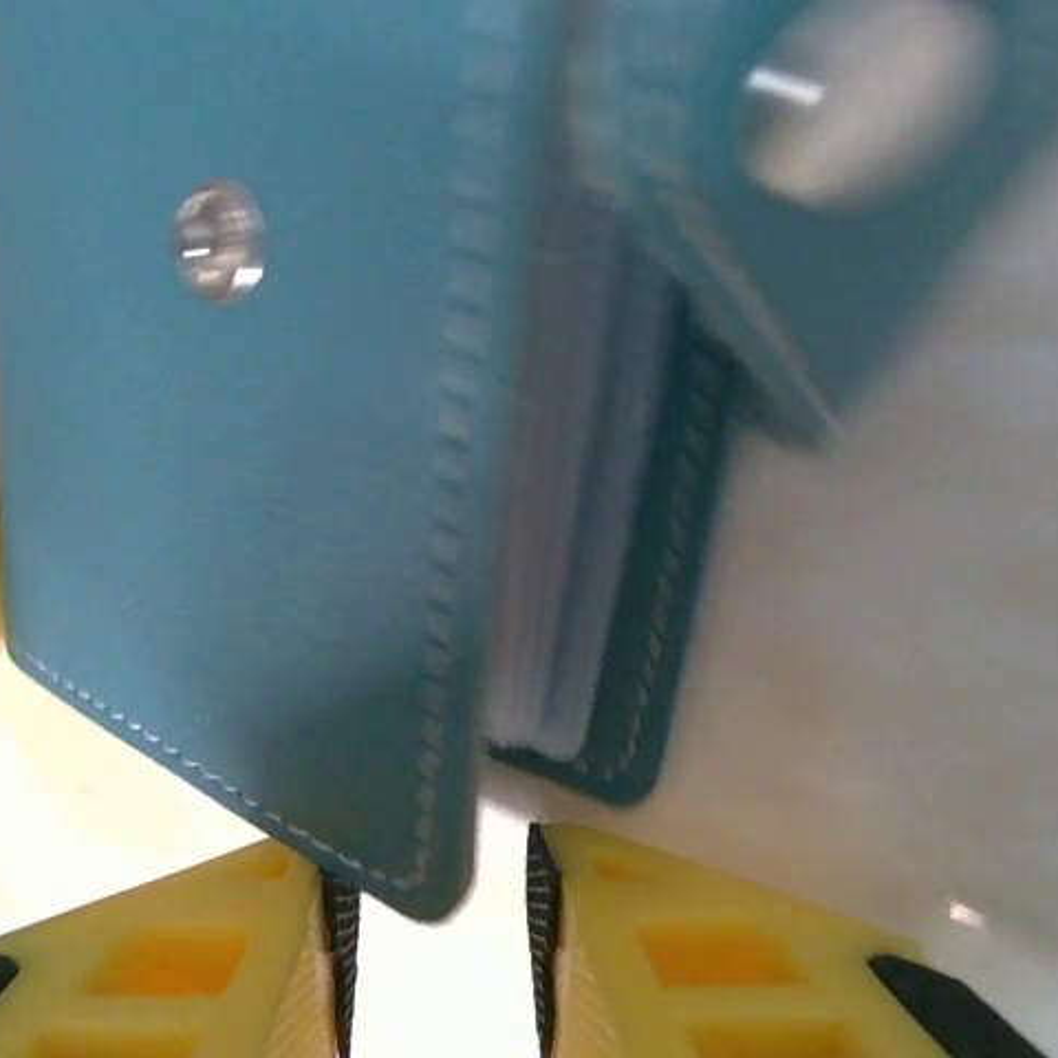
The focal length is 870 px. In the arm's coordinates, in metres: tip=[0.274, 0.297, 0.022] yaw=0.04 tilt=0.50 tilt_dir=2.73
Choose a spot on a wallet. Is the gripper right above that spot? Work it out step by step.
Wallet: at (397, 307)
Where the gripper would land: (487, 812)
Error right in the image ≈ 0.007 m (as if seen from straight overhead; perspective puts the point's pixel left of the landing spot)
Error up in the image ≈ 0.058 m
Image right, in the arm's axes = (cos(yaw), sin(yaw)) = (cos(0.04), sin(0.04)) = (0.999, 0.040)
Image up, in the arm's axes = (-sin(yaw), cos(yaw)) = (-0.040, 0.999)
Move = error right × image right + error up × image up = 0.007 × (0.999, 0.040) + 0.058 × (-0.040, 0.999) = (0.005, 0.058) m
Target = tip + move = (0.274, 0.297) + (0.005, 0.058) = (0.279, 0.355) m
Length of the move = √(0.005² + 0.058²) = 0.058 m
Lined up (within 0.02 m)? 0.058 ≥ 0.02, so no
